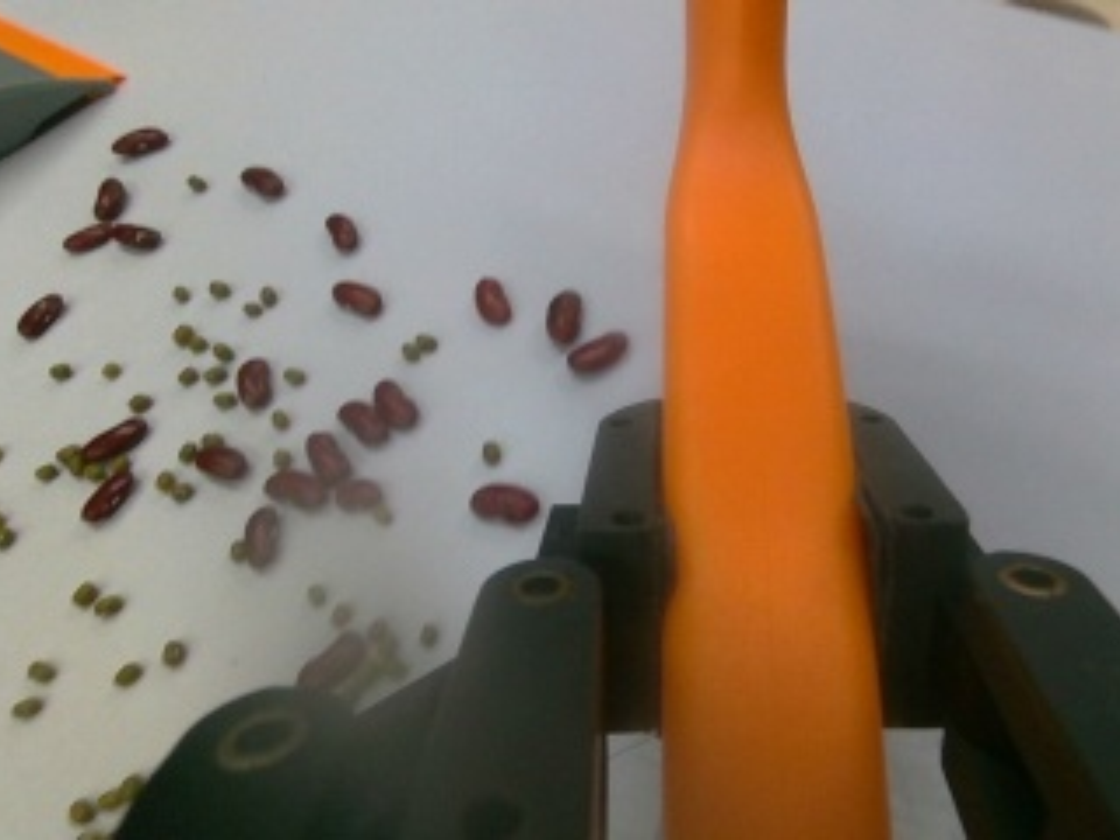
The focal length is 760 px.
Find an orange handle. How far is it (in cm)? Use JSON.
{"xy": [771, 719], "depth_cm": 7.2}
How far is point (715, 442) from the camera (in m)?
0.085
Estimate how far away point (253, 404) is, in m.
0.196
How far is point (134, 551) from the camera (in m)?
0.180
